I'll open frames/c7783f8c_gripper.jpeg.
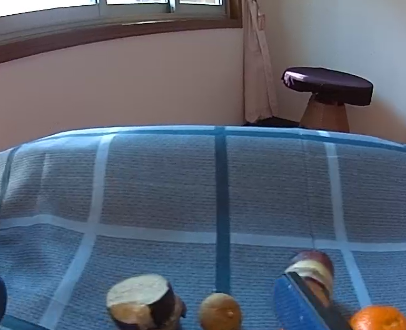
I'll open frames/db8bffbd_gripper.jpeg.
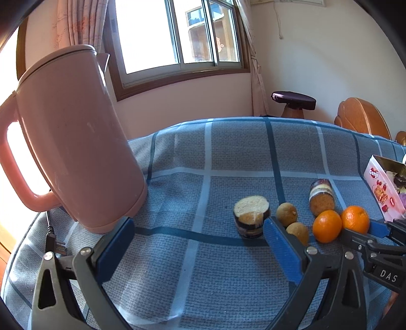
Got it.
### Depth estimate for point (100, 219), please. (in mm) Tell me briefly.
The distance between the lens and point (100, 219) is 167 mm.

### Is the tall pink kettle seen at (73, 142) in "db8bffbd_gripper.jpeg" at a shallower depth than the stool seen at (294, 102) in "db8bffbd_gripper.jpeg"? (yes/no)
Yes

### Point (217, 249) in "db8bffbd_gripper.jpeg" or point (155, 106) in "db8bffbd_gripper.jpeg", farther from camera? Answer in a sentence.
In terms of distance to the camera, between point (217, 249) in "db8bffbd_gripper.jpeg" and point (155, 106) in "db8bffbd_gripper.jpeg" the larger belongs to point (155, 106) in "db8bffbd_gripper.jpeg".

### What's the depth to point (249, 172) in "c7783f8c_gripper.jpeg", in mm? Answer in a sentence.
The distance from the camera to point (249, 172) in "c7783f8c_gripper.jpeg" comes out to 276 mm.

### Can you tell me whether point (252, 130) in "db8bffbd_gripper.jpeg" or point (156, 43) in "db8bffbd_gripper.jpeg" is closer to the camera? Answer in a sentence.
Comparing point (252, 130) in "db8bffbd_gripper.jpeg" with point (156, 43) in "db8bffbd_gripper.jpeg", the nearer to the camera is point (252, 130) in "db8bffbd_gripper.jpeg".

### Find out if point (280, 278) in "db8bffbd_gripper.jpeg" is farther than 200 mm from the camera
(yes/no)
No

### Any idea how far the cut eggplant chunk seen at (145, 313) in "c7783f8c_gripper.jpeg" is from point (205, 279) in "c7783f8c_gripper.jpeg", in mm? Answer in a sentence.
A string stretched from the cut eggplant chunk seen at (145, 313) in "c7783f8c_gripper.jpeg" to point (205, 279) in "c7783f8c_gripper.jpeg" would measure 78 mm.

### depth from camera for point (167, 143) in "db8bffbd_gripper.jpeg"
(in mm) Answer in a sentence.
The range from the camera to point (167, 143) in "db8bffbd_gripper.jpeg" is 266 mm.

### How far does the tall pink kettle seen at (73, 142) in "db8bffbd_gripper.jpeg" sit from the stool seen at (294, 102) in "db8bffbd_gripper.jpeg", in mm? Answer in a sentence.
The stool seen at (294, 102) in "db8bffbd_gripper.jpeg" and the tall pink kettle seen at (73, 142) in "db8bffbd_gripper.jpeg" sit about 1978 mm from each other.

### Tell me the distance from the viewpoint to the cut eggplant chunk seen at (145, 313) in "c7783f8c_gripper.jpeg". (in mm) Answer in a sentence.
Relative to the camera, the cut eggplant chunk seen at (145, 313) in "c7783f8c_gripper.jpeg" sits at a depth of 144 mm.

